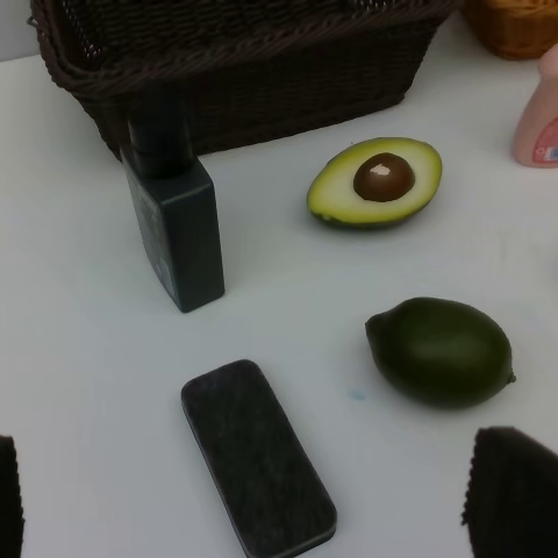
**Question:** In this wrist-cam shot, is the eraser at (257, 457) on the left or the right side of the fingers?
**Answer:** The eraser at (257, 457)? right.

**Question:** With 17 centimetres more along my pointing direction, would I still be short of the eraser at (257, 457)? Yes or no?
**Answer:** yes

